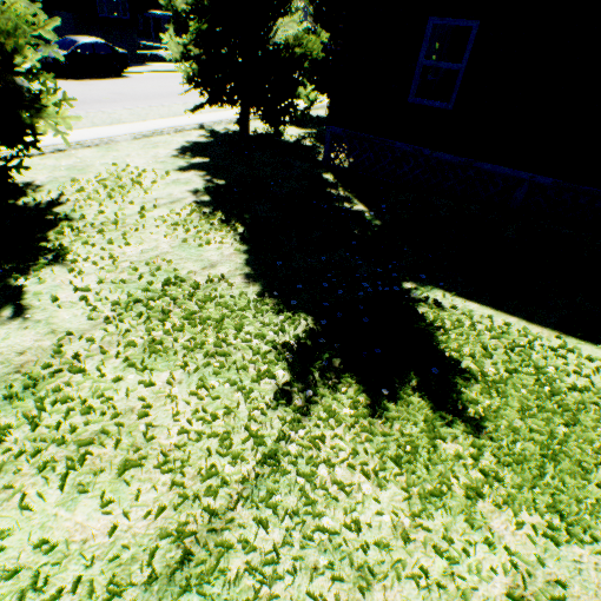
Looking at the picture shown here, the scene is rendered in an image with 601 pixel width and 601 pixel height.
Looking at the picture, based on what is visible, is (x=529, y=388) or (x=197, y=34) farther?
(x=197, y=34)

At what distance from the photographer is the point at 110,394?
3.67 metres

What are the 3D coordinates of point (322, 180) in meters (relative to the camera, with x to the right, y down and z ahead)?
(0.53, -3.05, 9.68)

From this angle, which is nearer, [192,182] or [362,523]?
[362,523]

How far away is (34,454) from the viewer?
3050 millimetres

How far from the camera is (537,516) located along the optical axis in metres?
3.25

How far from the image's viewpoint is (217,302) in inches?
199

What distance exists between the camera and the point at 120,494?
9.57ft

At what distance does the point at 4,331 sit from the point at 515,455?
5571mm

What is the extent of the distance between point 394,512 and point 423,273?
13.7 feet

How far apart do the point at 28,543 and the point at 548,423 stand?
15.6 ft

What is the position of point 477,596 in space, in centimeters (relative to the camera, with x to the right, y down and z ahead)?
(125, 210, 271)

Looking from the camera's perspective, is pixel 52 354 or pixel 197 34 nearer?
pixel 52 354

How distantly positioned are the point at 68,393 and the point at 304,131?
43.4 ft

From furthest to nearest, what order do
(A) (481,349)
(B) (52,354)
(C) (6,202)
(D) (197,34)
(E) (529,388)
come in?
(D) (197,34) > (C) (6,202) > (A) (481,349) > (E) (529,388) > (B) (52,354)

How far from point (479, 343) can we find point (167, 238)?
5078 millimetres

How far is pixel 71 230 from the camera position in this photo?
6.12 metres

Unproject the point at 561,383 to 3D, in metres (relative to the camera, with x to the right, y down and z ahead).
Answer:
(3.01, 0.96, 4.51)

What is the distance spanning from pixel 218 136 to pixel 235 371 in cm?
1058

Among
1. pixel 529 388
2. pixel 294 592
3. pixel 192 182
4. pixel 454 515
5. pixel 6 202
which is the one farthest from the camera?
pixel 192 182

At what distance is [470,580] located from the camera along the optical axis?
2785 mm

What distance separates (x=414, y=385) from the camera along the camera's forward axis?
423cm

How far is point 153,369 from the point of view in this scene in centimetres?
398
